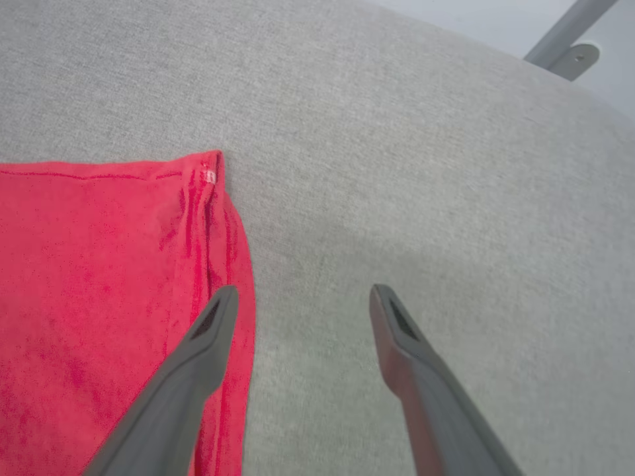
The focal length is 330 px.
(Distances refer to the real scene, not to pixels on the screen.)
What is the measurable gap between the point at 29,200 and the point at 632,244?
431 millimetres

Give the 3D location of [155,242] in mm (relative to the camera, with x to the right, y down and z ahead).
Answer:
(-99, 3, 192)

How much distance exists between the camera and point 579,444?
222 millimetres

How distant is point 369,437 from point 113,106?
10.93 inches

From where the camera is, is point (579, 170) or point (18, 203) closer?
point (18, 203)

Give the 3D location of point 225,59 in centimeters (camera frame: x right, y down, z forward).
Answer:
(-6.9, -13.4, 23.7)

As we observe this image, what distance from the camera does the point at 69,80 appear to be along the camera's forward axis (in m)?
0.217

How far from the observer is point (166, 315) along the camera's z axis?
18.7 cm

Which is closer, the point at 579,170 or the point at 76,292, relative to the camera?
the point at 76,292

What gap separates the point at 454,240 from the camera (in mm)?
233

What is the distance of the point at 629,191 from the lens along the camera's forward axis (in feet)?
0.893

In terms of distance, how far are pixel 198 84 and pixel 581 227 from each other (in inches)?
11.99

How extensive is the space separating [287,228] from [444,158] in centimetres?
12.8

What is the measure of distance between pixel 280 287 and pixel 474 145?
7.12 inches

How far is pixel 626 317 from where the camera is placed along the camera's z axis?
247mm

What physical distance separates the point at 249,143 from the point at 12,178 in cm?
15.1

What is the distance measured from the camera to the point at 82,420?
0.168 meters

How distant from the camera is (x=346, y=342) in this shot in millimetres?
207

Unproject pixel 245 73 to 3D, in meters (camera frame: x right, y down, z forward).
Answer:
(-0.054, -0.122, 0.236)

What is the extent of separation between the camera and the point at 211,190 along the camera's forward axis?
0.651 ft
